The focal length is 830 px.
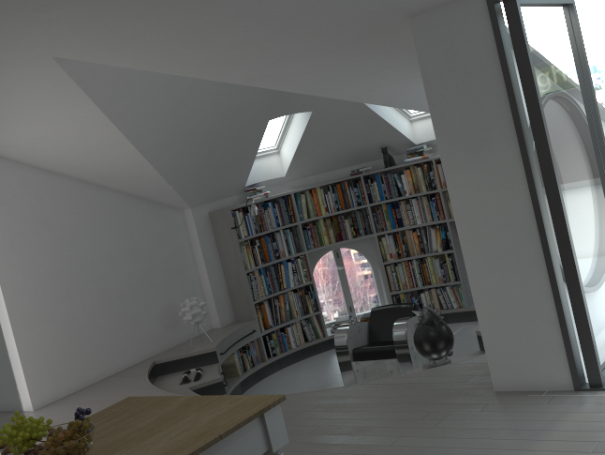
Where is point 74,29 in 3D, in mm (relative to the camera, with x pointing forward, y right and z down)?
(5406, -1506, -1305)

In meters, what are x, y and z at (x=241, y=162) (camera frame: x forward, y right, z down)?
(9.69, -0.72, -0.76)

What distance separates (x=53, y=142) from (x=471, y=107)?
4146 mm

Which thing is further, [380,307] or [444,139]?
[380,307]

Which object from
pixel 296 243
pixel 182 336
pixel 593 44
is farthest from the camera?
pixel 593 44

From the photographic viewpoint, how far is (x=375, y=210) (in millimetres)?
10769

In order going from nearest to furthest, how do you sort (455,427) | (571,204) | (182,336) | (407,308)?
(455,427) → (407,308) → (182,336) → (571,204)

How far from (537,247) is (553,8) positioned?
16.8 metres

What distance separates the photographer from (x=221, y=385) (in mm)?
8222

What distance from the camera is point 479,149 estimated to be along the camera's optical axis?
5120 millimetres

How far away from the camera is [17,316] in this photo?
25.9 feet

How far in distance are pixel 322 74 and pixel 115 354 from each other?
13.9 ft

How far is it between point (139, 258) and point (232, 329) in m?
1.37

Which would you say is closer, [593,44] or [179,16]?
[179,16]

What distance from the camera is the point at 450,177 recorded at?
5.27 metres

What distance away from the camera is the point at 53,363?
8156 mm

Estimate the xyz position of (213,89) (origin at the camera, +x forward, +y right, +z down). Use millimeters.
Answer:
(7816, -848, -1305)

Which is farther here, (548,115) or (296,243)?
(548,115)

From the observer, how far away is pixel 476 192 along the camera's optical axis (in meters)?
5.19

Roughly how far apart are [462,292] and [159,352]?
373cm

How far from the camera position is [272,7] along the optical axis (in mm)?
5103

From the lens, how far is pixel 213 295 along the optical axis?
9.86 metres

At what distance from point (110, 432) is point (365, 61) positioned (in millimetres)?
3320
